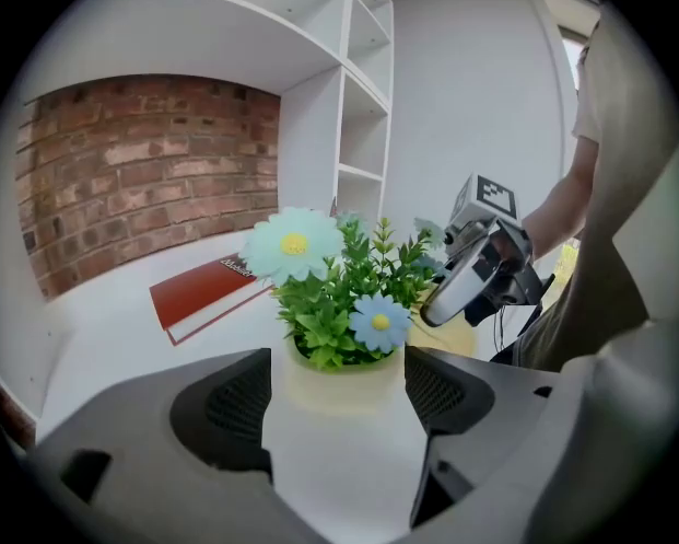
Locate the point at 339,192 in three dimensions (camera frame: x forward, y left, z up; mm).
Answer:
(649, 1, 335)

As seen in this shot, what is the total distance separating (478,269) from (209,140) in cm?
64.0

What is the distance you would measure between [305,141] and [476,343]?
579mm

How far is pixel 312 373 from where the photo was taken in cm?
18.3

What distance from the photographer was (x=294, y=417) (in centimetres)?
13.7

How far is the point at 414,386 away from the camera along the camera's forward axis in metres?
0.07

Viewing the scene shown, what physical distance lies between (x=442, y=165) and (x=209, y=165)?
89.4cm

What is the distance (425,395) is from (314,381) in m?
0.15

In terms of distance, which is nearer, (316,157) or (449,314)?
(449,314)

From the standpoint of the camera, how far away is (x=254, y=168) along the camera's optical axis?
45.6cm

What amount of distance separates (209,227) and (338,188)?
1.634 ft

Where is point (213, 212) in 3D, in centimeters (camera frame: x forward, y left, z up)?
(41.0, 37.7, 17.5)

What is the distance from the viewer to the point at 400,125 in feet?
2.02

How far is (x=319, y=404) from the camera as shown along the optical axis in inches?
5.96

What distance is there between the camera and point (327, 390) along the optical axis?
0.17 meters

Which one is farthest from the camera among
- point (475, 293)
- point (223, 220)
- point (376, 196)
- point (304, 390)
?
point (376, 196)

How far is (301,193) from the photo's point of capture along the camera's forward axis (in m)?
0.42

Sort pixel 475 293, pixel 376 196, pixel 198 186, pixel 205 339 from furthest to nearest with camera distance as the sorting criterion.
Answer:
pixel 376 196 > pixel 198 186 > pixel 205 339 > pixel 475 293

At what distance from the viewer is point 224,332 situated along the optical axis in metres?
0.22

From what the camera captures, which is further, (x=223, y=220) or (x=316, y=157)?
(x=223, y=220)

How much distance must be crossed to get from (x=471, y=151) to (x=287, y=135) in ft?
2.47

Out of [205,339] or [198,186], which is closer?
[205,339]

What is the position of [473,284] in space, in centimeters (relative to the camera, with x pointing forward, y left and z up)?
(12.3, -12.0, -1.1)
